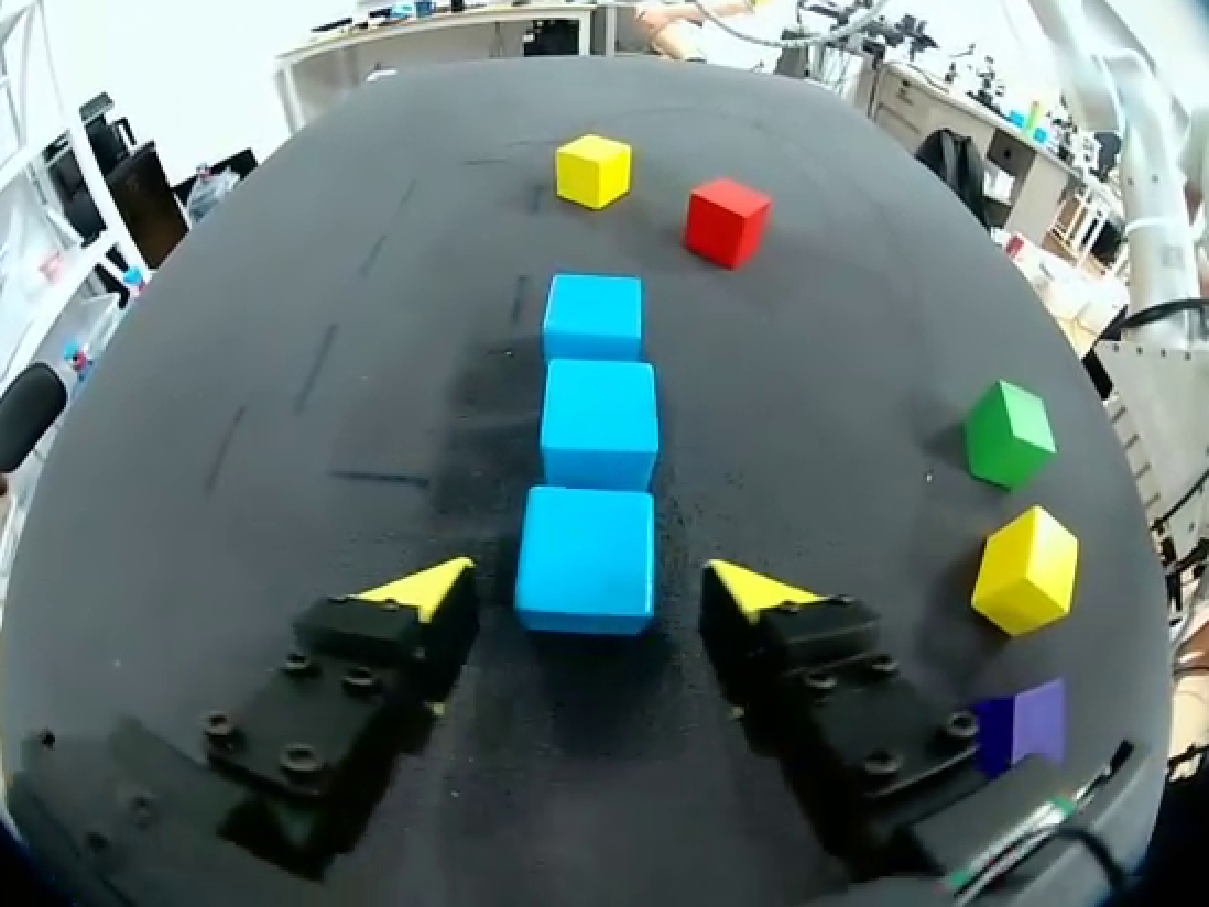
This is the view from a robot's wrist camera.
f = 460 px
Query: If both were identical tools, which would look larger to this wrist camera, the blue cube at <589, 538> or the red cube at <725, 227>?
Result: The blue cube
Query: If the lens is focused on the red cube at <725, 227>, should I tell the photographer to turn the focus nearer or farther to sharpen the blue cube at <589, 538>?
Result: Nearer
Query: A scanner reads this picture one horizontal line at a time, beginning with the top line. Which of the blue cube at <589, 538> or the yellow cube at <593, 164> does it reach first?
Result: The yellow cube
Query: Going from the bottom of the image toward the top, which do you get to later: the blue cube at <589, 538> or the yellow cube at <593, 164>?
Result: The yellow cube
